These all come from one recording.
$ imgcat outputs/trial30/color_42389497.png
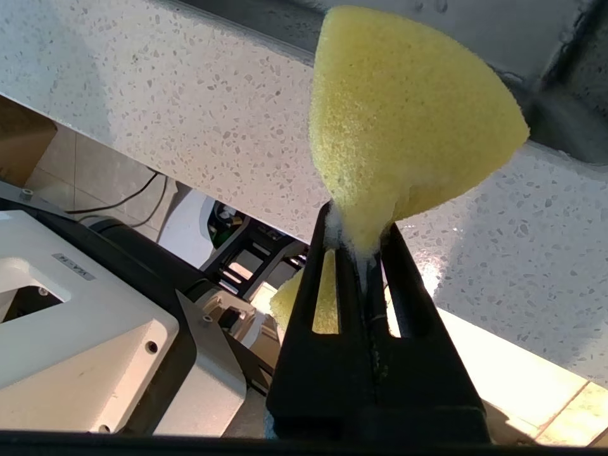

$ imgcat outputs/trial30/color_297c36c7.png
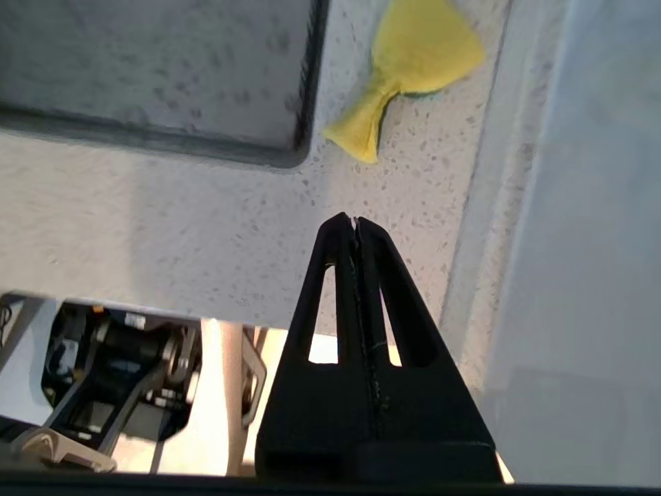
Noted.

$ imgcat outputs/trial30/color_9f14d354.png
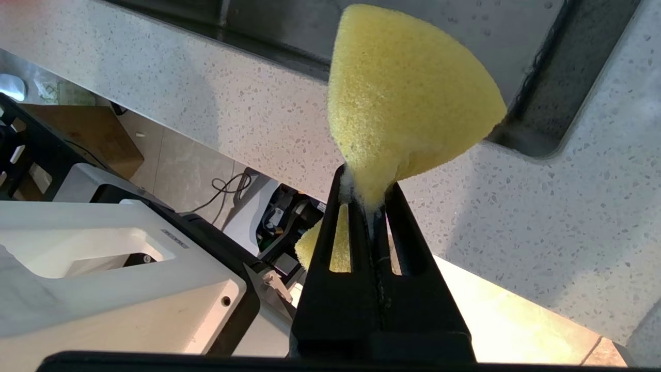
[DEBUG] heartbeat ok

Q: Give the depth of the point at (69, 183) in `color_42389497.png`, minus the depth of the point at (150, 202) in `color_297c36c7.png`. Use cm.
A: 126.1
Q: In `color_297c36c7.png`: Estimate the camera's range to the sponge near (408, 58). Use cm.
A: 25.4
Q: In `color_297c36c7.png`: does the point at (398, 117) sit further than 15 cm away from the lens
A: yes
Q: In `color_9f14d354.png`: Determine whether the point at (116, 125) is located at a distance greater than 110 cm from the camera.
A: yes
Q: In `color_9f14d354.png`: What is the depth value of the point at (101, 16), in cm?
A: 35.7
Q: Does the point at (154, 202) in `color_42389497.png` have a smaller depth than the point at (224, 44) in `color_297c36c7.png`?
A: no
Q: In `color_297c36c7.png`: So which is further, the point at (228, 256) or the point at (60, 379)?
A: point at (60, 379)
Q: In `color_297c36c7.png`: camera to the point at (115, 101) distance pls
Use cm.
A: 26.6
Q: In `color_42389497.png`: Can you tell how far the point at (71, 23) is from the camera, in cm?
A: 25.5
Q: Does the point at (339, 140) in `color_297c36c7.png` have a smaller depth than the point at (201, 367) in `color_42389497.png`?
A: yes
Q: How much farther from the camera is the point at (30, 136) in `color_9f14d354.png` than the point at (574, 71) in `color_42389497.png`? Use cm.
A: 14.9
